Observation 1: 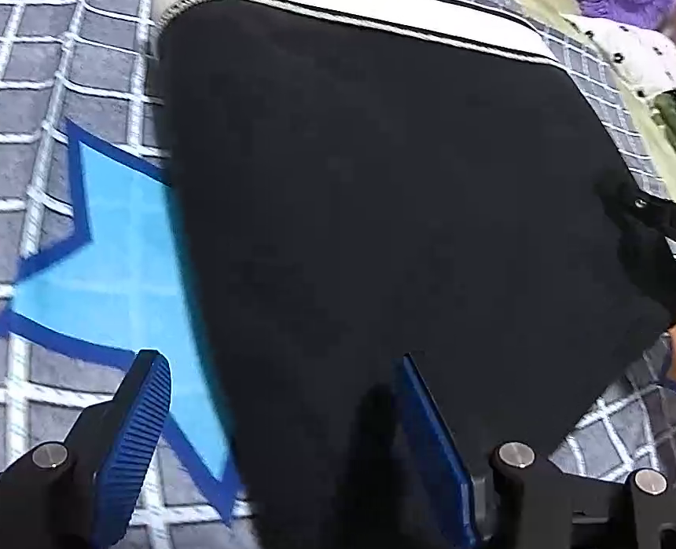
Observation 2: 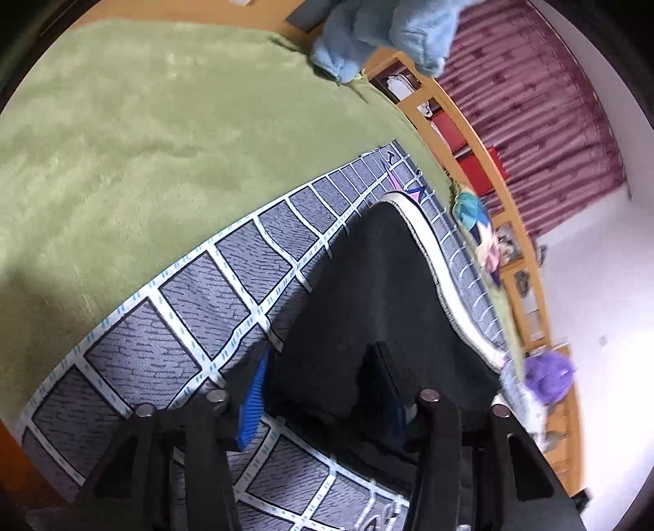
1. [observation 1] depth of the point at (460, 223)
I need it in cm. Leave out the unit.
19.2
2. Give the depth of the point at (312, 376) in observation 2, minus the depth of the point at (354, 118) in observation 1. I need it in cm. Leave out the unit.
-8.8
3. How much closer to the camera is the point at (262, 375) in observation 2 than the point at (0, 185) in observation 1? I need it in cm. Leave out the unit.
6.8
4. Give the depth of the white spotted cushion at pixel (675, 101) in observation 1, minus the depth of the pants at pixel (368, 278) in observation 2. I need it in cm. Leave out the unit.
63.6
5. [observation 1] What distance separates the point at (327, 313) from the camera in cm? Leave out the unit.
15.2
